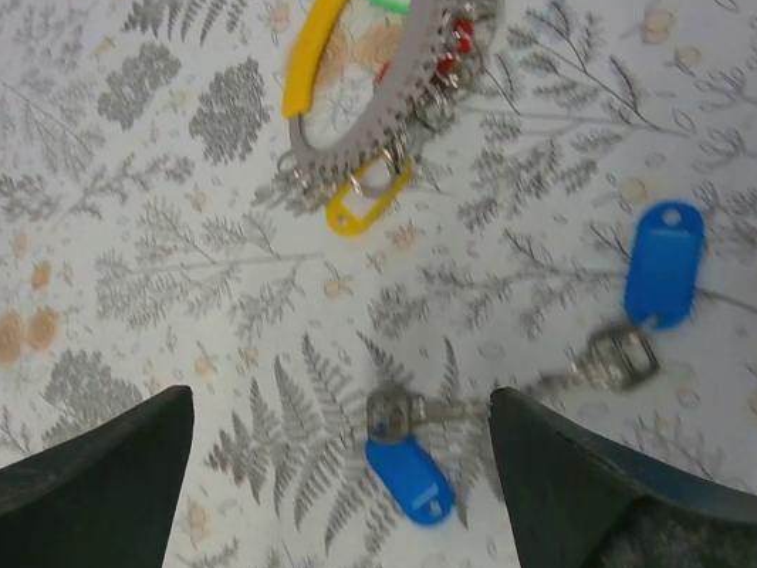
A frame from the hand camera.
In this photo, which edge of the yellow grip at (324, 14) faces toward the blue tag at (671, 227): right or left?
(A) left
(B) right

(B) right

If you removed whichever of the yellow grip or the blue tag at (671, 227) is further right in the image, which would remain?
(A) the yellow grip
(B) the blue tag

(A) the yellow grip

